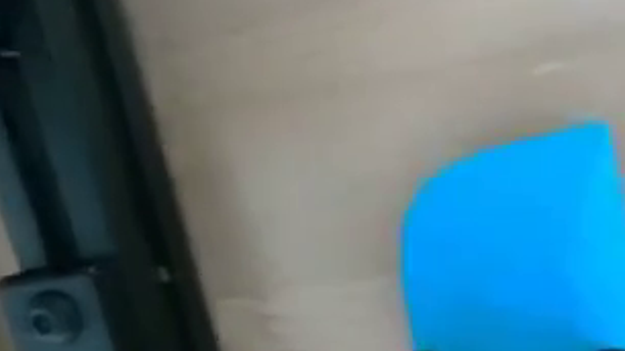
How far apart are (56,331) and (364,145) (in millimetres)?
58

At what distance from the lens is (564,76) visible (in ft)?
0.341

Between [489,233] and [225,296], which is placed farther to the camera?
[225,296]

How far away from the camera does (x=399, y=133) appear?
4.51 inches

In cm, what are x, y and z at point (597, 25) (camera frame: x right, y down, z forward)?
(4.5, -2.4, 10.1)

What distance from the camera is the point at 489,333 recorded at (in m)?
0.103

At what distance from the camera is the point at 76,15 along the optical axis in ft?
0.376

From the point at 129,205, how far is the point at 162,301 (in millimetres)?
18

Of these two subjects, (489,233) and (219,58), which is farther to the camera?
(219,58)

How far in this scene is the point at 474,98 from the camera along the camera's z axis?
10.9cm

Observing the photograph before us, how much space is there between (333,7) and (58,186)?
0.053 m

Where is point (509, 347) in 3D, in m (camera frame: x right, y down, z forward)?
(0.032, 0.028, 0.102)

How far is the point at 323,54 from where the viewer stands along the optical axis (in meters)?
0.116

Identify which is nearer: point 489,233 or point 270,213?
point 489,233

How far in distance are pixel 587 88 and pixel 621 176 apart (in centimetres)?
1.6

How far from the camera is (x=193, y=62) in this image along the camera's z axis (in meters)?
0.124

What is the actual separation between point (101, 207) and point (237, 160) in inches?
0.95

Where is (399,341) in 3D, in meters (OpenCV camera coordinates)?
(0.016, 0.031, 0.121)

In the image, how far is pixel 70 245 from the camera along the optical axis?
0.387 feet

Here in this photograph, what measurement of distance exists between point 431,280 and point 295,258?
0.029 m

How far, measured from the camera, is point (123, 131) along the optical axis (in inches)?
4.70
